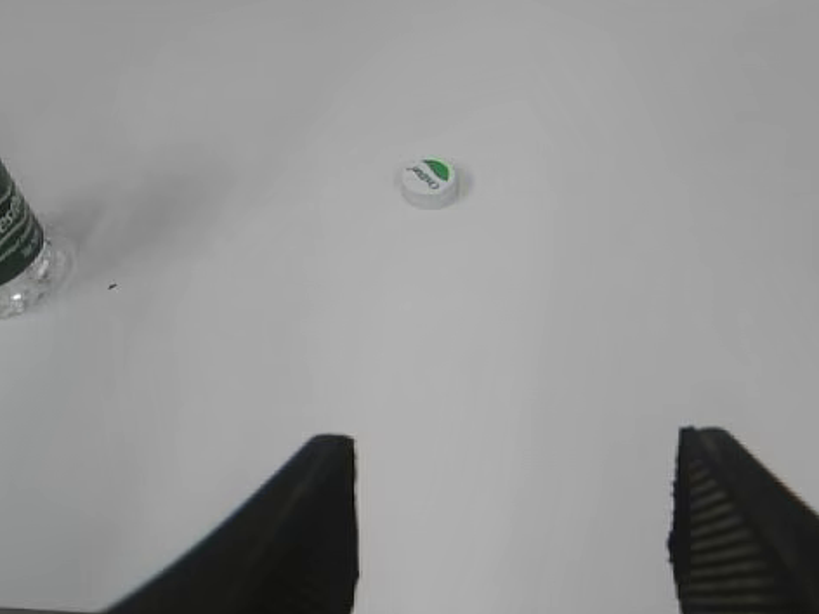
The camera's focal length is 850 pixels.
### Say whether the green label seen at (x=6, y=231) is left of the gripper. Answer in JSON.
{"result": true}

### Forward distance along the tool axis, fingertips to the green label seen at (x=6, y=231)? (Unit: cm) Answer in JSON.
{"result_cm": 28}

